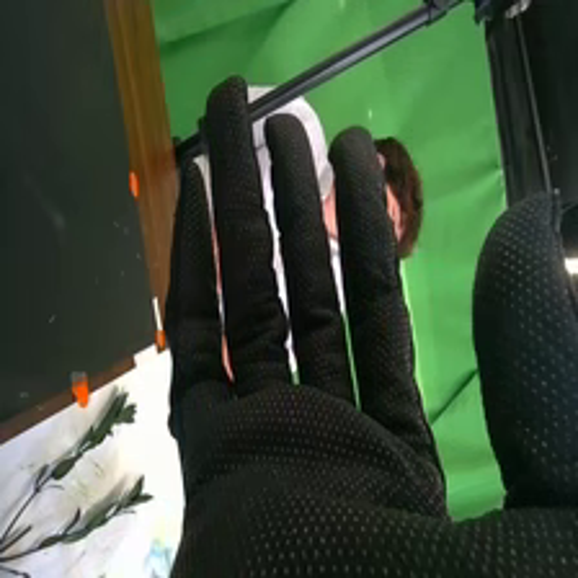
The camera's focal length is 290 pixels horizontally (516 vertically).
How far back from the lens is point x=117, y=295?
=> Looks like 0.31 metres.
How far back from the lens is point x=501, y=42?
=> Looks like 2.82 metres.
How far back from the lens is point x=24, y=354?
=> Looks like 0.20 metres.
How far back from the lens is point x=463, y=349?
=> Looks like 1.53 metres.
